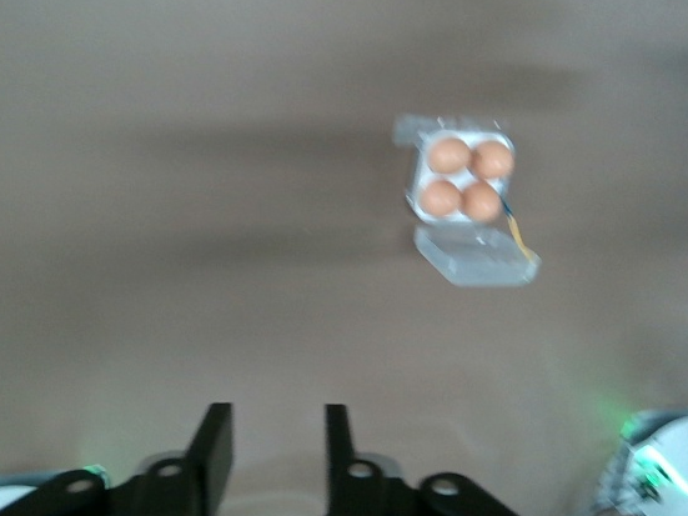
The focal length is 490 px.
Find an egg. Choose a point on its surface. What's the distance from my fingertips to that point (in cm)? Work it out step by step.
Where the fingertips would meet: at (278, 432), depth: about 16.4 cm
Egg: at (492, 156), depth: about 49.2 cm
Ahead = object depth - fingertip depth = 49.2 - 16.4 = 32.8 cm
Right of the fingertips: about 19.8 cm
Down from the fingertips: about -15.6 cm
Distance = sqrt(ahead^2 + right^2 + down^2) = sqrt(32.8^2 + 19.8^2 + (-15.6)^2) = 41.4 cm
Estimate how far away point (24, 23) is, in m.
0.420
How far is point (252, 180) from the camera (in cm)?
51.6
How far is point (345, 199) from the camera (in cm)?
54.4
